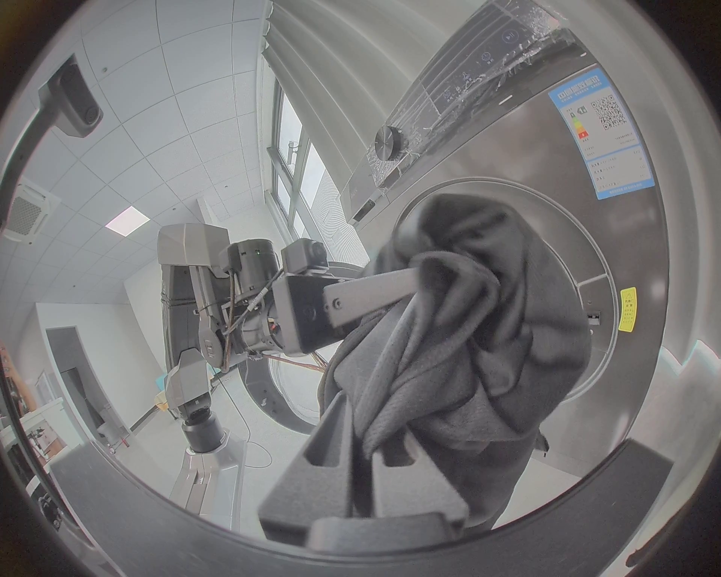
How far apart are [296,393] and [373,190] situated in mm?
488

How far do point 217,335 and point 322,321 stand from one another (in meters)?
0.15

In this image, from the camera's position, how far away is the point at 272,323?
0.16m

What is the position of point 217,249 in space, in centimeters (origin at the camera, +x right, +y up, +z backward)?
(-19.2, 5.2, -22.3)

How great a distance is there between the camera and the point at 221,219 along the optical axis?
346.1 cm

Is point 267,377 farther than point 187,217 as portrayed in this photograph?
No

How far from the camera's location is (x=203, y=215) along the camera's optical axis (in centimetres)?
256.7

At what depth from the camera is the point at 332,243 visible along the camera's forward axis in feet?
8.78

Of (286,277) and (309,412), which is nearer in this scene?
(286,277)

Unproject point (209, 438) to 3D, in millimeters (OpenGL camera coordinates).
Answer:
(-300, -297, -262)

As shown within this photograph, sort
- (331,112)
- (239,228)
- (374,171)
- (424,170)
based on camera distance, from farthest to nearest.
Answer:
1. (239,228)
2. (331,112)
3. (374,171)
4. (424,170)

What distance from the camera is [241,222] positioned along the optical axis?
11.762 feet

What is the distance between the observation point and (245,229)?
361.1 centimetres

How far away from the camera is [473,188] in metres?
0.22

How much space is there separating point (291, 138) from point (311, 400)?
267.6 centimetres

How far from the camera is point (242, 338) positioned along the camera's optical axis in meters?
0.18

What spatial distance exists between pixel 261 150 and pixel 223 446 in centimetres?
346.5

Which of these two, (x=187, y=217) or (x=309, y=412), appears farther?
(x=187, y=217)

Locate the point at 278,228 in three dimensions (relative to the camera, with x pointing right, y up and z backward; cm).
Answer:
(-174.6, 126.5, -383.6)

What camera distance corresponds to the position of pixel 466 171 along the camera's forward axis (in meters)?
0.21

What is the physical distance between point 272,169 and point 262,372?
3735 mm

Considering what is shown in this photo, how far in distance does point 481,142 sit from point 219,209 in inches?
171.32

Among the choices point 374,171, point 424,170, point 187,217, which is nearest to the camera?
point 424,170
